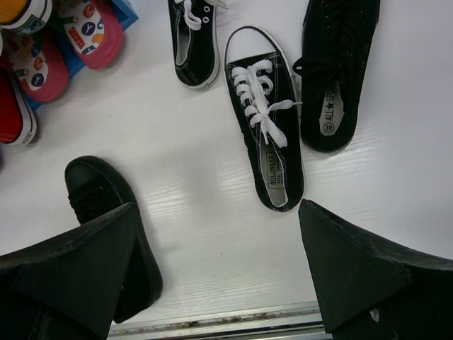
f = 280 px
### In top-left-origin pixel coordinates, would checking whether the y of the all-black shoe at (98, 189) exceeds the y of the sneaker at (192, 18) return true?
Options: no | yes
yes

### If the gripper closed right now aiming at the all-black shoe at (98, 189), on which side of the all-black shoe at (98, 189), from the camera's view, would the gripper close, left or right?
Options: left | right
right

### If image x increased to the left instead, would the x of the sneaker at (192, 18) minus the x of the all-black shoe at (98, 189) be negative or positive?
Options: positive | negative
negative

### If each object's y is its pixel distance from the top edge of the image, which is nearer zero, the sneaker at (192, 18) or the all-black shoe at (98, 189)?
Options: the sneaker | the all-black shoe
the sneaker

